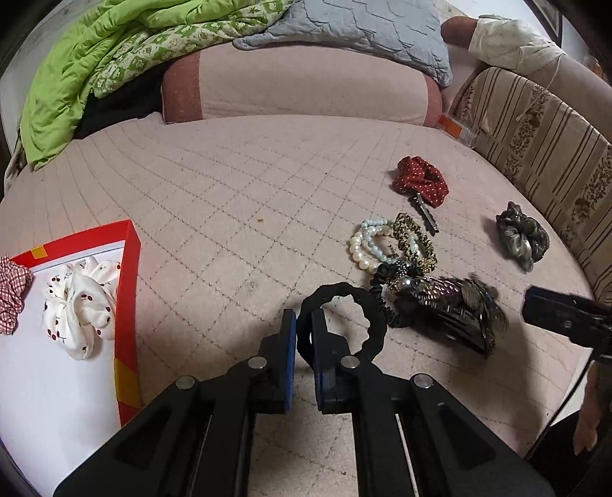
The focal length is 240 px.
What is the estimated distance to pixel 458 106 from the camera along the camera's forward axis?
0.53 m

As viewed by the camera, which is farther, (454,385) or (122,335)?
(454,385)

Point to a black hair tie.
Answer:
[344, 325]

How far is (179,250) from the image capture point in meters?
0.18

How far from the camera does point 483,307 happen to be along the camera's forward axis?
5.25 inches

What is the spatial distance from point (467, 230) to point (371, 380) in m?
0.29

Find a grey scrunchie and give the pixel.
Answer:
(522, 235)

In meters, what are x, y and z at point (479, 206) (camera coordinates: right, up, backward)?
(0.294, 0.083, -0.307)

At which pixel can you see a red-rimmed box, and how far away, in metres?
[127,306], 0.128 metres

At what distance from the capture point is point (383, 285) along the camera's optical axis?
0.18 meters

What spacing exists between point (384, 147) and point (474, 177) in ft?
0.70

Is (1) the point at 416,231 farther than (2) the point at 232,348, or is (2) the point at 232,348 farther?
(1) the point at 416,231

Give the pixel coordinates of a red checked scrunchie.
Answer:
[13, 298]

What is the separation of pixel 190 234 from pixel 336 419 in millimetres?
188

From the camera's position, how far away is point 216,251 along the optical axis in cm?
18.8

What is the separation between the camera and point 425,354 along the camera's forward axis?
0.15 meters

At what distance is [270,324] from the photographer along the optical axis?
0.15m

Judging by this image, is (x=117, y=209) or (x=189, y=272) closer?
(x=189, y=272)

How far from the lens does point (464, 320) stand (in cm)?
13.5

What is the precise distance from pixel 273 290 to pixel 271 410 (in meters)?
0.11

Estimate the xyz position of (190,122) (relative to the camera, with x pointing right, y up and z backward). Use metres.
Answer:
(-0.235, 0.276, -0.389)

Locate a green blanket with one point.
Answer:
[77,69]

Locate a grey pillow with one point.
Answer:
(367,30)
